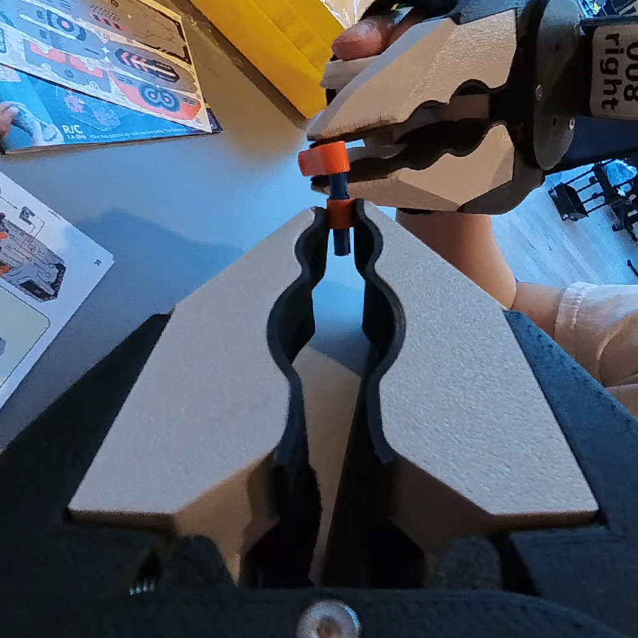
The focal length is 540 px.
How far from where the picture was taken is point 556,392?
7.9 centimetres

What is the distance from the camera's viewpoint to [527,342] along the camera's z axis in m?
0.088

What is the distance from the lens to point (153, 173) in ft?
1.265

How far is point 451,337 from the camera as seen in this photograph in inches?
3.52

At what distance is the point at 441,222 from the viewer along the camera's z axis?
1.445 ft

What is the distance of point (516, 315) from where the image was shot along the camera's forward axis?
94 millimetres

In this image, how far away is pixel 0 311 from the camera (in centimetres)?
28.3

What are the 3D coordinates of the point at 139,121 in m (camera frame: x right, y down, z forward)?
(-0.129, -0.151, 0.390)

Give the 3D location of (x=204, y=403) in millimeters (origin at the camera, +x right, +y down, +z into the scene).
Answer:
(-16, 11, 81)

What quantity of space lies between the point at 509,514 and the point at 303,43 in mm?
515

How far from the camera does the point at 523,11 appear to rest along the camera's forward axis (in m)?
0.187

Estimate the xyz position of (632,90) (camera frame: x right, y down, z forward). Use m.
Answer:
(0.136, -0.100, 0.213)

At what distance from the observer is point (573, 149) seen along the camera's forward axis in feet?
4.117
